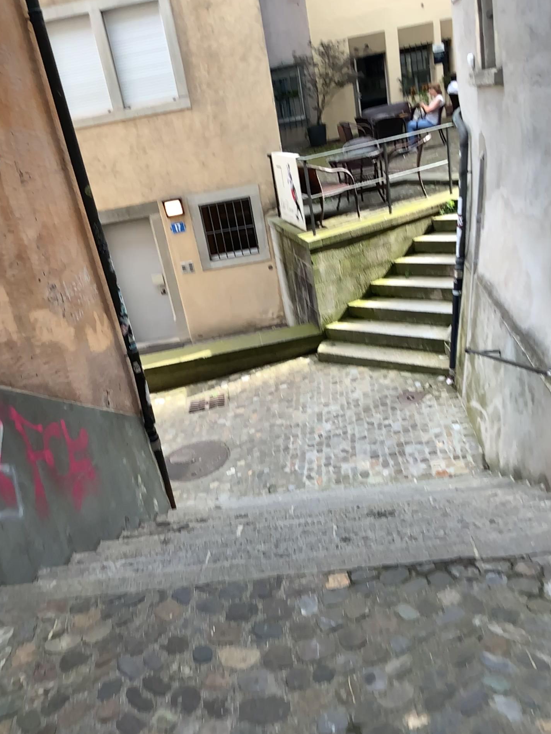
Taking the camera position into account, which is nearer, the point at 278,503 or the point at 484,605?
the point at 484,605

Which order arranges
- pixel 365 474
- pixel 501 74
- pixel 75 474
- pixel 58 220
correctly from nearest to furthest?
1. pixel 75 474
2. pixel 58 220
3. pixel 501 74
4. pixel 365 474

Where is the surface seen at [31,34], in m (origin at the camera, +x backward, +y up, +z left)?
(-3.41, 1.85, 1.36)

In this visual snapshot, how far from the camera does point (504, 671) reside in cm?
175

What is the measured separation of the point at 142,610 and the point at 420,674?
39.0 inches

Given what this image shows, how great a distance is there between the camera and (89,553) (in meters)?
2.97

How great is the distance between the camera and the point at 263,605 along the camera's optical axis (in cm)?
215

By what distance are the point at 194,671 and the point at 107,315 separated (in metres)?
2.81

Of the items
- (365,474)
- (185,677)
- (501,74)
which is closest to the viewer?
(185,677)

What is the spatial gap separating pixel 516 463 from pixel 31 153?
142 inches

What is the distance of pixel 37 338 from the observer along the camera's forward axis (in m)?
3.17

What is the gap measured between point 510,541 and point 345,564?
0.63 metres

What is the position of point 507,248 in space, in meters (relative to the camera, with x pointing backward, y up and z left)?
(-4.27, 0.82, -1.61)

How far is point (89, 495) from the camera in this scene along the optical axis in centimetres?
346

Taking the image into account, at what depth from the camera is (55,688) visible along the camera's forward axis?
1945 millimetres

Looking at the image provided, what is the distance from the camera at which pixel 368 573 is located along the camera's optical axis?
2.25 metres

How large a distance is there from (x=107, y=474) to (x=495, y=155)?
3.37 meters

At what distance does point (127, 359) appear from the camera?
182 inches

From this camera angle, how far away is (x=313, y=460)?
493cm

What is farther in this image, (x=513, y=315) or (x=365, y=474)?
(x=365, y=474)

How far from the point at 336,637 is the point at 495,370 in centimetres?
281

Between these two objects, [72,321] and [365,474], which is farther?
[365,474]

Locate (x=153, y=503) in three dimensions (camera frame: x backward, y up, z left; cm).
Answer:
(-458, -101, 90)
